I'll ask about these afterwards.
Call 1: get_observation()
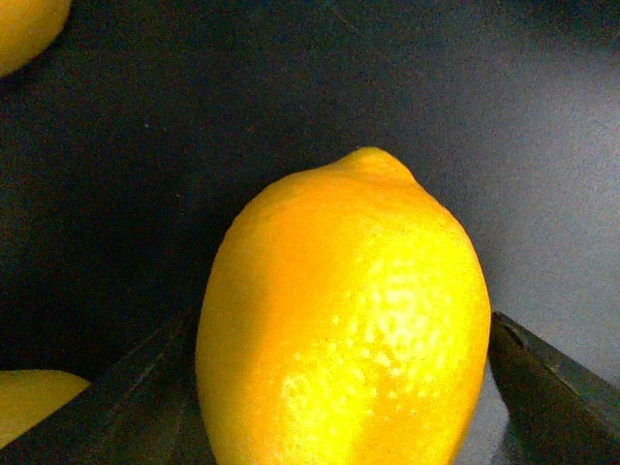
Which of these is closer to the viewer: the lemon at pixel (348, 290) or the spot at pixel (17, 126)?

the lemon at pixel (348, 290)

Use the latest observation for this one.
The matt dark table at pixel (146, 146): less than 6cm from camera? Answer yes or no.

no

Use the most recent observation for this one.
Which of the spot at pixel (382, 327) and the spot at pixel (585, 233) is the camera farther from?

the spot at pixel (585, 233)

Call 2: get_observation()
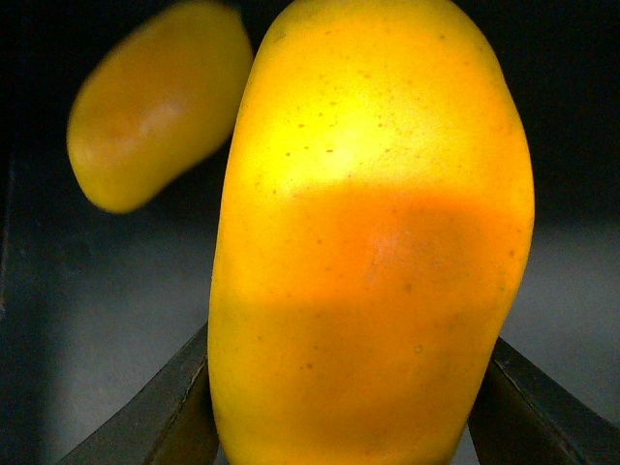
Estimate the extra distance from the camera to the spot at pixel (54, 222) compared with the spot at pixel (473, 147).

~15.1cm

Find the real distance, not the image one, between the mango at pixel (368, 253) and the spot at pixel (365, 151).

~1.6cm

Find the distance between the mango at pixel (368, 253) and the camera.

~6.0cm

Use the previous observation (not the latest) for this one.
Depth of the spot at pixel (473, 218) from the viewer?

~11.4cm

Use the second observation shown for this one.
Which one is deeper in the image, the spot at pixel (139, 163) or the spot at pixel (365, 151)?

the spot at pixel (139, 163)

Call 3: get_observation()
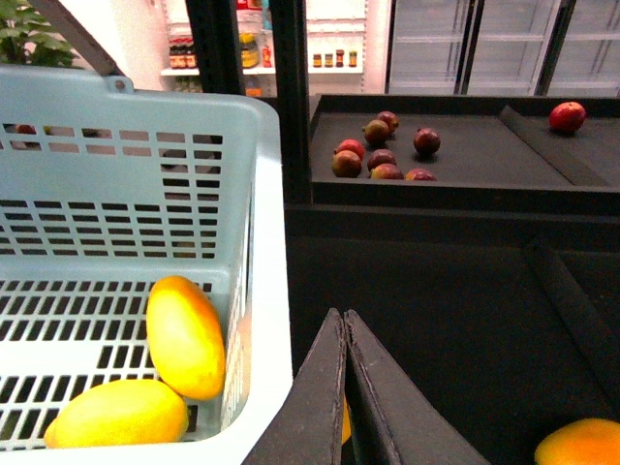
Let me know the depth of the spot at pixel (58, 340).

~35.9cm

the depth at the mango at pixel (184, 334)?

~30.8cm

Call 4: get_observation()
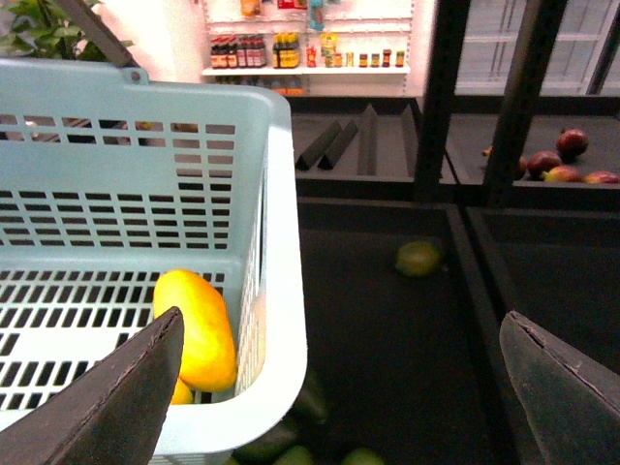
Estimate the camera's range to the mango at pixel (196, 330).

~29.7cm

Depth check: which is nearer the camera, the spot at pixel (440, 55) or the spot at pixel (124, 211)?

the spot at pixel (124, 211)

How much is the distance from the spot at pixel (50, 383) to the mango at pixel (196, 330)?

~13.8cm

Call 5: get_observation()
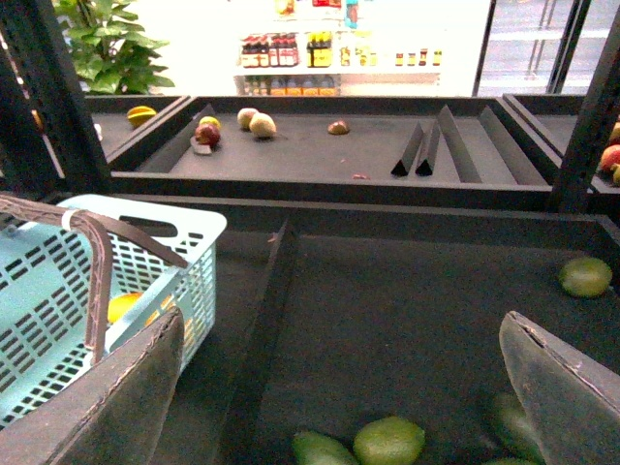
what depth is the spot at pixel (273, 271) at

~64.1cm

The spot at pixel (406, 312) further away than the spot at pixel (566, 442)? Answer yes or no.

yes

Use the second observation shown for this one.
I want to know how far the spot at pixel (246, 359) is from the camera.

~6.5cm

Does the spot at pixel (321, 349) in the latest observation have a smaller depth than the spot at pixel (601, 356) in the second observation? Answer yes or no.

no

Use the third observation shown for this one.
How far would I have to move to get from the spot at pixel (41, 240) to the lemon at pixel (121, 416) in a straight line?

~23.4cm

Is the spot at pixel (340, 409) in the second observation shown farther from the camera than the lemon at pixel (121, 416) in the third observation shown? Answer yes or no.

no

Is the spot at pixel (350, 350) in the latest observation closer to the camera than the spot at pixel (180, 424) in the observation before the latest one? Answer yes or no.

no

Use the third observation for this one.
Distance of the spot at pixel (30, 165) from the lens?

~33.4cm

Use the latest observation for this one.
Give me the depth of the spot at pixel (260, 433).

~49.0cm

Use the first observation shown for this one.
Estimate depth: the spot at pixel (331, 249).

~6.5cm

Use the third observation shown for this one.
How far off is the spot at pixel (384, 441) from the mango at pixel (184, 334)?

~27.2cm

